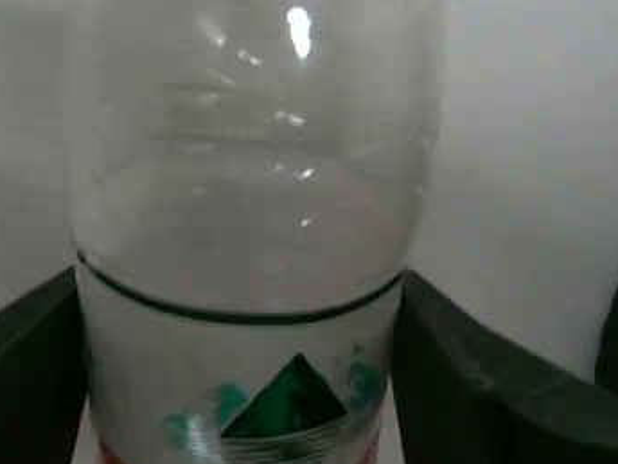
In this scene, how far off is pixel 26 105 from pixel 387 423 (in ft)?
0.426

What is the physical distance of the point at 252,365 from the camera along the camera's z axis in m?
0.104

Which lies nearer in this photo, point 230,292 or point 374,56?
point 230,292

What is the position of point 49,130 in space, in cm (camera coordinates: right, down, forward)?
(-5.6, -2.2, 14.7)

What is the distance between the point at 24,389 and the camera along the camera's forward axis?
0.342 feet

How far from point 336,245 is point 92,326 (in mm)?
43

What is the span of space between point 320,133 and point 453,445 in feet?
0.237

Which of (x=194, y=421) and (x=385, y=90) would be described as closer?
(x=194, y=421)

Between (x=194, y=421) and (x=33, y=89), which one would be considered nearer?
(x=194, y=421)

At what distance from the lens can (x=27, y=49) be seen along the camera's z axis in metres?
0.138

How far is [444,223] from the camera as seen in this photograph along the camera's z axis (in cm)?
17.5

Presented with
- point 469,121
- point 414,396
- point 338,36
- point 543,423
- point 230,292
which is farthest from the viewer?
point 469,121

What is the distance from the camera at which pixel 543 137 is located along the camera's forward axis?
0.552 feet

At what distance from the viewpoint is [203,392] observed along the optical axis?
0.105m

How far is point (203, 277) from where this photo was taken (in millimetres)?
102

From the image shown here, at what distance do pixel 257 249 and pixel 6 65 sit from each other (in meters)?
0.074

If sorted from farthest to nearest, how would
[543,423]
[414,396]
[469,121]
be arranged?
[469,121], [414,396], [543,423]

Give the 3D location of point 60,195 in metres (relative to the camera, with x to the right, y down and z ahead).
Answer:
(-0.056, -0.008, 0.154)

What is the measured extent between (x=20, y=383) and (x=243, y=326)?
0.034 metres

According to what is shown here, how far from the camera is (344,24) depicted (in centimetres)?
14.2

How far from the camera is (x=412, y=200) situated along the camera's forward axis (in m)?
0.167

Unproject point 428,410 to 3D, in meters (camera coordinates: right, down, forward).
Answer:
(0.018, 0.028, 0.111)
